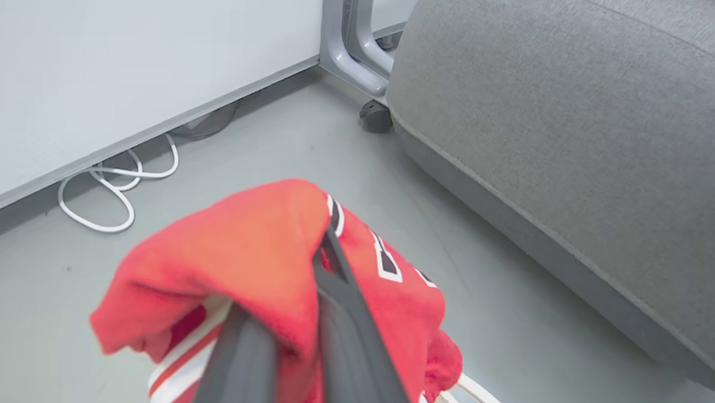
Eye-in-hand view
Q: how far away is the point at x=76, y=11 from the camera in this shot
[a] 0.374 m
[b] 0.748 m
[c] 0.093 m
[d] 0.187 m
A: a
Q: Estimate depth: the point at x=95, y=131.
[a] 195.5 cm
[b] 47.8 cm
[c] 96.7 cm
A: b
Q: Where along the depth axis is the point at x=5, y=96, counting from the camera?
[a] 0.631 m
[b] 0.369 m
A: b
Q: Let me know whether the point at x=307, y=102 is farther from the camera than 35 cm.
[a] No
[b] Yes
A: b
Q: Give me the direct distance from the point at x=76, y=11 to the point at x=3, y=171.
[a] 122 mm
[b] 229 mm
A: b
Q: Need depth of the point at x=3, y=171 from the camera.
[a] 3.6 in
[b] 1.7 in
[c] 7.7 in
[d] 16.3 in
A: d
